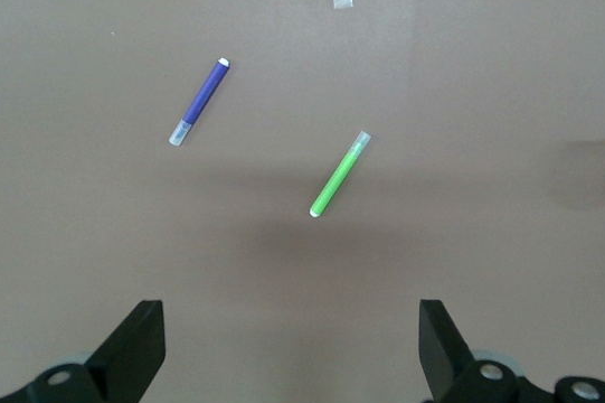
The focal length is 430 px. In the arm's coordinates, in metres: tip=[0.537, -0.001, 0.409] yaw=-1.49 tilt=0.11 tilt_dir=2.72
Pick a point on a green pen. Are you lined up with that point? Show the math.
Green pen: at (341, 175)
Going straight down, the gripper lands at: (328, 136)
Gap right in the image ≈ 0.017 m
Gap up in the image ≈ -0.050 m
Image right, in the arm's axes = (cos(yaw), sin(yaw)) = (cos(-1.49), sin(-1.49)) = (0.081, -0.997)
Image up, in the arm's axes = (-sin(yaw), cos(yaw)) = (0.997, 0.081)
Move = gap right * image right + gap up * image up = 0.017 * (0.081, -0.997) + (-0.050) * (0.997, 0.081) = (-0.048, -0.021) m
Target = tip + move = (0.537, -0.001) + (-0.048, -0.021) = (0.489, -0.022) m
Length of the move = sqrt((-0.048)^2 + (-0.021)^2) = 0.052 m
Lined up (within 0.02 m)? 0.052 >= 0.02, so no
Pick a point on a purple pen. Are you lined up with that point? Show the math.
Purple pen: at (199, 102)
Going straight down, the gripper lands at: (328, 136)
Gap right in the image ≈ -0.167 m
Gap up in the image ≈ 0.049 m
Image right, in the arm's axes = (cos(yaw), sin(yaw)) = (cos(-1.49), sin(-1.49)) = (0.081, -0.997)
Image up, in the arm's axes = (-sin(yaw), cos(yaw)) = (0.997, 0.081)
Move = gap right * image right + gap up * image up = -0.167 * (0.081, -0.997) + 0.049 * (0.997, 0.081) = (0.035, 0.170) m
Target = tip + move = (0.537, -0.001) + (0.035, 0.170) = (0.572, 0.169) m
Length of the move = sqrt(0.035^2 + 0.170^2) = 0.174 m
Lined up (within 0.02 m)? 0.174 >= 0.02, so no
